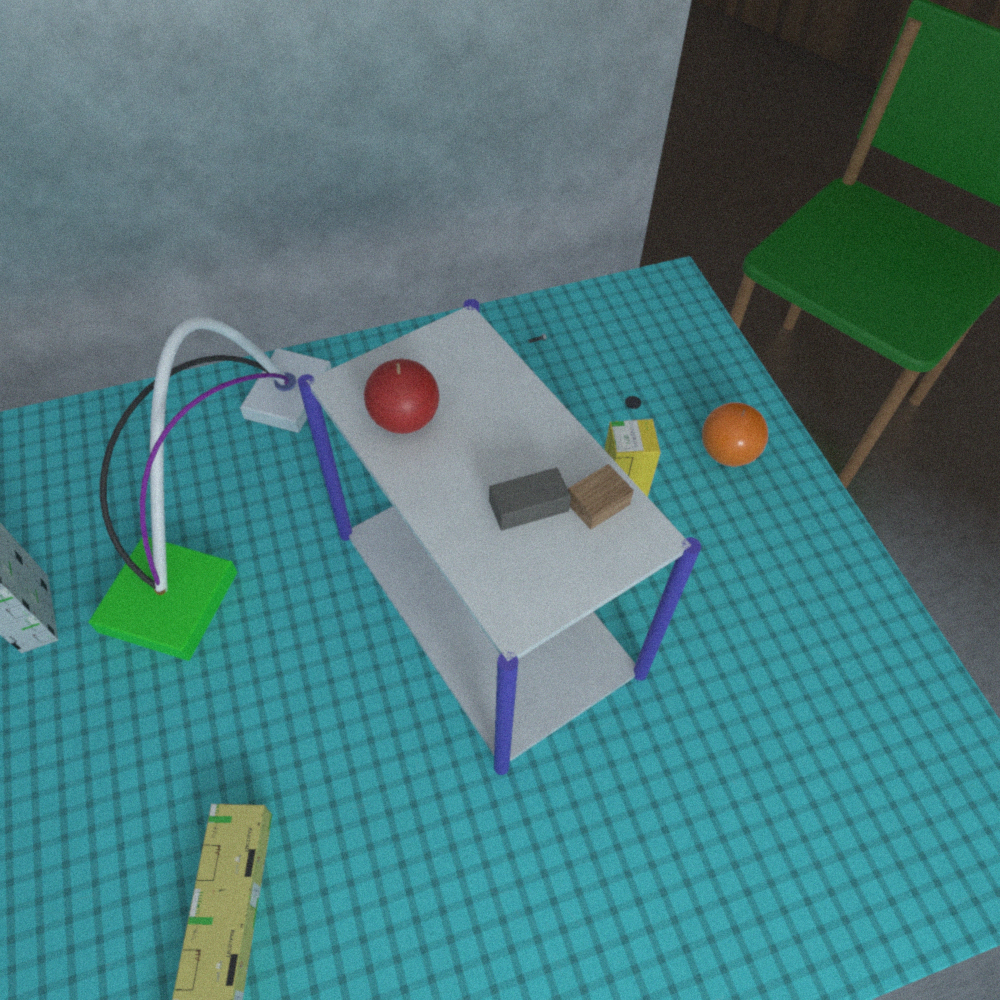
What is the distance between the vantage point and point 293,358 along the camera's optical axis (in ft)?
3.659

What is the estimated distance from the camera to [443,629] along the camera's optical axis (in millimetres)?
926

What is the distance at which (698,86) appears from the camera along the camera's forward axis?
2948mm

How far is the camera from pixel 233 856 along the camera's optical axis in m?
0.769

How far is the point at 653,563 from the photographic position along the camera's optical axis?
0.674m

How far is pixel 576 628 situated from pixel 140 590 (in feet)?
1.555

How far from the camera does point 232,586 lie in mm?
960

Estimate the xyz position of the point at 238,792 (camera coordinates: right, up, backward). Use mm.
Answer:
(-256, -287, -836)

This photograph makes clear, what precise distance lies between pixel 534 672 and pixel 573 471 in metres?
0.275

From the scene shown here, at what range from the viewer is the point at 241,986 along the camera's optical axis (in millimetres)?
735

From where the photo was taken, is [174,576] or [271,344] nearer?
[174,576]

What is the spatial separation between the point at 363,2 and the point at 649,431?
60.7 cm

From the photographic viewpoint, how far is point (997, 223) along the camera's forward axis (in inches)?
101.29

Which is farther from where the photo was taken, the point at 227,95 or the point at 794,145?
the point at 794,145

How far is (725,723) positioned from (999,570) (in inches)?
53.68

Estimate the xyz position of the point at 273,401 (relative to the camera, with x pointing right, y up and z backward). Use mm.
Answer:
(-285, 124, -1075)

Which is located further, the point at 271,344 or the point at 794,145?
the point at 794,145
